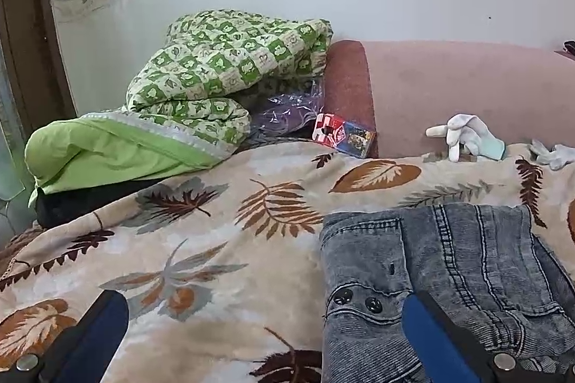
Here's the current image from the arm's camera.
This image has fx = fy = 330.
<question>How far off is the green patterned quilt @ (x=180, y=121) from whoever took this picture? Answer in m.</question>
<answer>Estimated at 0.546 metres.</answer>
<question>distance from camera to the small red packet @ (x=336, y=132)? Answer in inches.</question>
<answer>I'd say 24.0 inches.</answer>
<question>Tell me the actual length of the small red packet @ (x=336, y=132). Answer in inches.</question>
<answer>I'd put the small red packet @ (x=336, y=132) at 4.7 inches.</answer>
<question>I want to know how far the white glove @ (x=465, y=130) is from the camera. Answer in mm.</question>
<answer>520 millimetres.</answer>
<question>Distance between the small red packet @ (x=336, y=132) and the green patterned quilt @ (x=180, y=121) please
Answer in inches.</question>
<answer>That's roughly 11.6 inches.</answer>
